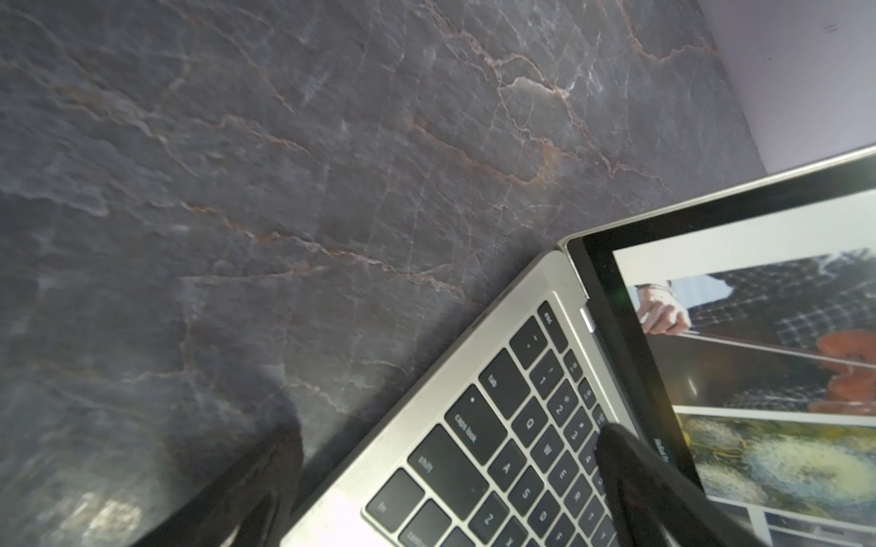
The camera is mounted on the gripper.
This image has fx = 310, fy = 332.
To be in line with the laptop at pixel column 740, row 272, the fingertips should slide 10.9 centimetres right.
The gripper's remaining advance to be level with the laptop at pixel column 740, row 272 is 3.7 centimetres.
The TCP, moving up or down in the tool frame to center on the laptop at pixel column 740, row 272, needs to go 3.7 centimetres up.
